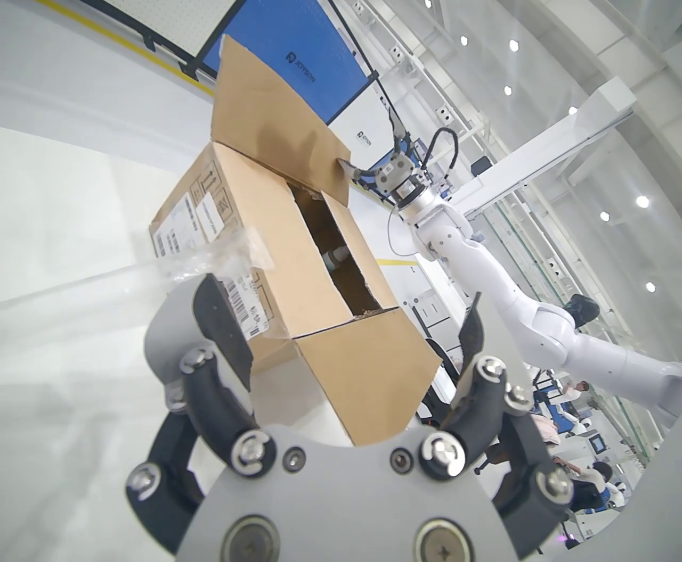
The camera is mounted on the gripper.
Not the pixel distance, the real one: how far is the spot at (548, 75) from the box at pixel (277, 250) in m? 7.02 m
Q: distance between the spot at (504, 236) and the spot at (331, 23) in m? 6.10 m
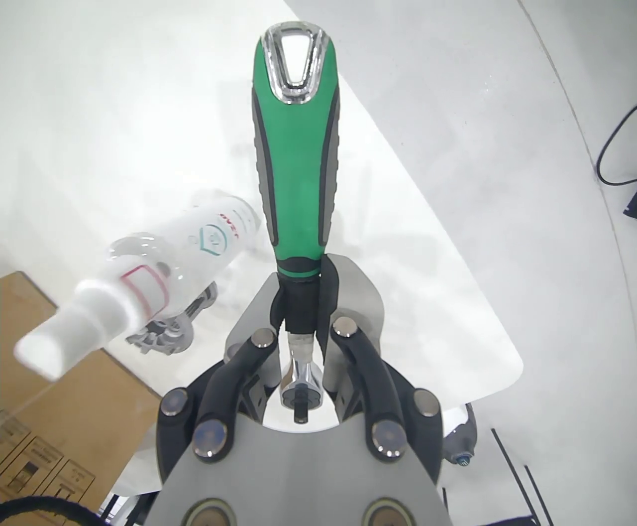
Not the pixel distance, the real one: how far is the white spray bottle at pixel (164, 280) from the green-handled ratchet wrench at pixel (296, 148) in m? 0.07 m
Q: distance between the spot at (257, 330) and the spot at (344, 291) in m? 0.04 m
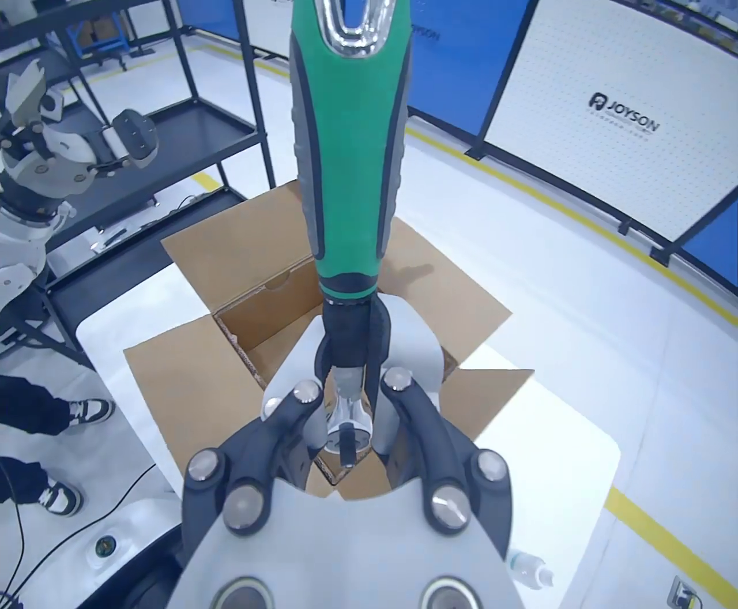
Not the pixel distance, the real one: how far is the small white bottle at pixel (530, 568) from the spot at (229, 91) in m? 3.13 m
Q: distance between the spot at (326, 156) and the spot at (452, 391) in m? 0.33 m
